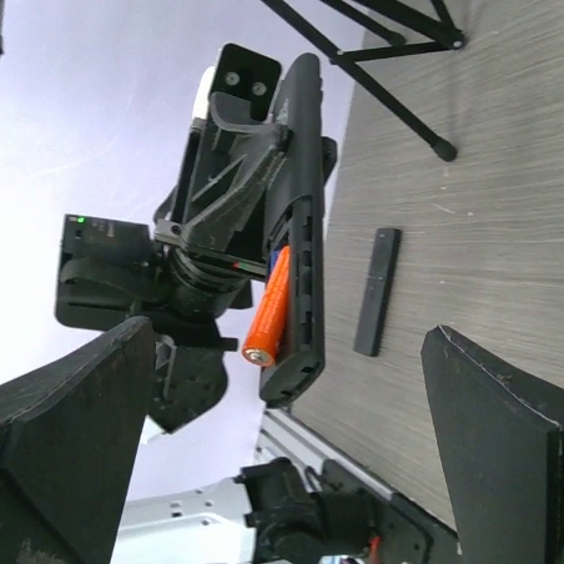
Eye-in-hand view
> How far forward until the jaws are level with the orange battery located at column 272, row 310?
14 millimeters
